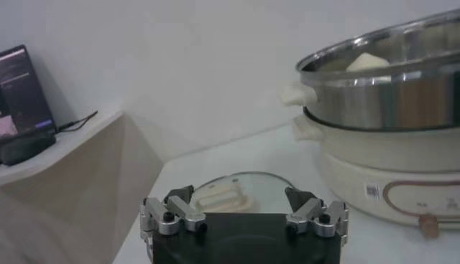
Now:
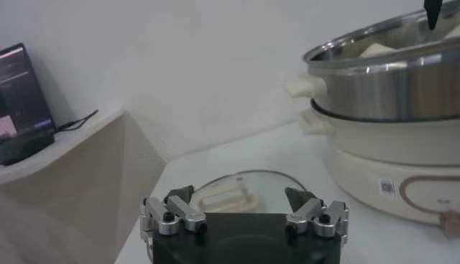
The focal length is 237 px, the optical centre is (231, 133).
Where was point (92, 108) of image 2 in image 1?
[92, 109]
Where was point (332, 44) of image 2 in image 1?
[324, 53]
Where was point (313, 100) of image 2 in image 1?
[305, 107]
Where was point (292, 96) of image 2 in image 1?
[285, 104]
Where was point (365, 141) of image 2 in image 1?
[352, 148]
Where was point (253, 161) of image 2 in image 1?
[249, 162]
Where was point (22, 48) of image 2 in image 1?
[24, 49]
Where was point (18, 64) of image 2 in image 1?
[19, 66]
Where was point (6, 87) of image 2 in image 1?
[6, 87]
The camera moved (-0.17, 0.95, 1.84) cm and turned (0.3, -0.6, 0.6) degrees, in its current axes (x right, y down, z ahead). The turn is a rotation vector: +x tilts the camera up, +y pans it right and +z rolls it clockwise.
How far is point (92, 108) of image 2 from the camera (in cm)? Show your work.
Same point in image 1: (92, 109)
Lens distortion: small
With the camera's turn undone = (92, 109) rotated by (-0.3, 0.6, -0.6) degrees = (95, 112)
Parallax in y = 112 - 108 = 4 px, too small to triangulate
Estimated depth ≈ 71.1 cm
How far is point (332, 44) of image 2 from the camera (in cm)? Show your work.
Same point in image 1: (324, 53)
Lens distortion: small
With the camera's turn undone = (324, 53) rotated by (-0.3, 0.6, -0.6) degrees = (326, 53)
Parallax in y = 53 - 44 = 9 px, too small to triangulate
Estimated depth ≈ 41.2 cm
